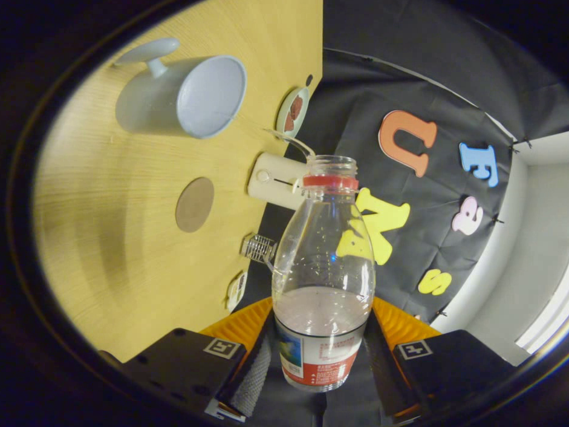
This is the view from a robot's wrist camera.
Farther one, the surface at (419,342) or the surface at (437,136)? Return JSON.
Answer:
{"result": "surface at (437,136)"}
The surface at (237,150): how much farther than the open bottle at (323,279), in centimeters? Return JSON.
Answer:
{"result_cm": 31.2}
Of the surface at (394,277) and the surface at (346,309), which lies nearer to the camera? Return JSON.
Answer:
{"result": "surface at (346,309)"}
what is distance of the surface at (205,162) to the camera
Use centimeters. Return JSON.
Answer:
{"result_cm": 31.9}
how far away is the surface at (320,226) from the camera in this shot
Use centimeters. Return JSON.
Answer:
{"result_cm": 9.8}
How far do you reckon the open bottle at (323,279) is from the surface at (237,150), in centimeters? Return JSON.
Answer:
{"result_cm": 38.6}
